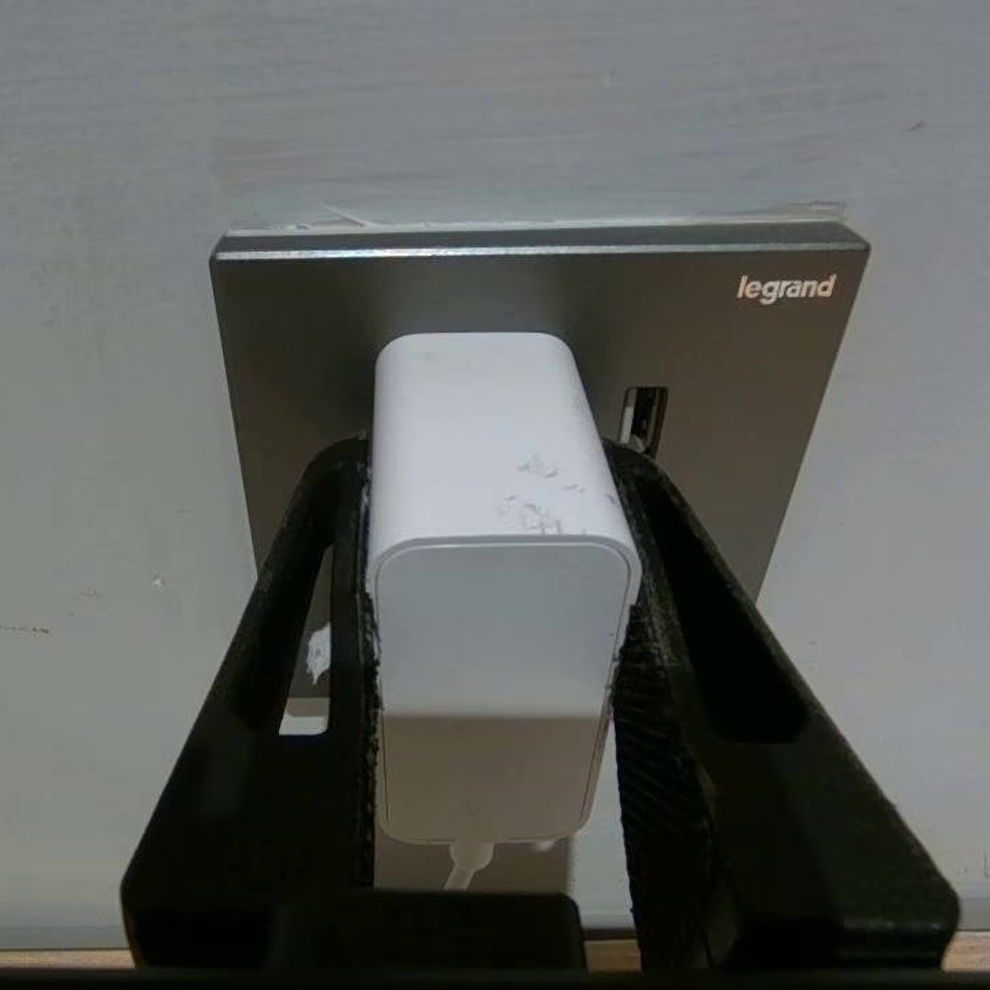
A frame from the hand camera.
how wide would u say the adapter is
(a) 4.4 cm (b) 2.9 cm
b
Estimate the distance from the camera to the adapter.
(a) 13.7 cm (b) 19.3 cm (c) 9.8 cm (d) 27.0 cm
c
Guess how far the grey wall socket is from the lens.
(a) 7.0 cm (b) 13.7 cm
b
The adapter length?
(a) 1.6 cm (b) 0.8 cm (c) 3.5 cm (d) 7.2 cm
d
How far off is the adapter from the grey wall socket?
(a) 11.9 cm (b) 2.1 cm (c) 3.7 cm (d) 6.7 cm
d
